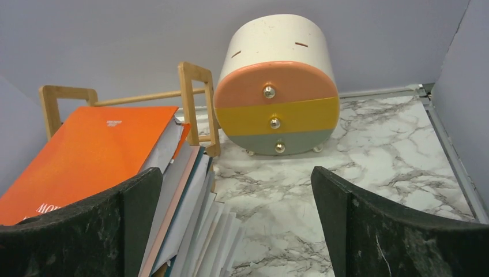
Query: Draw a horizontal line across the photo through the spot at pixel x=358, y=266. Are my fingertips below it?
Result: Nope
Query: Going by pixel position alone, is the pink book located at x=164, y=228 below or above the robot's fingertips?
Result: Below
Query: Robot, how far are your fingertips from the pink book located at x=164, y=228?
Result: 16.4 cm
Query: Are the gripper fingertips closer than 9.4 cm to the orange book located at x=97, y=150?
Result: Nope
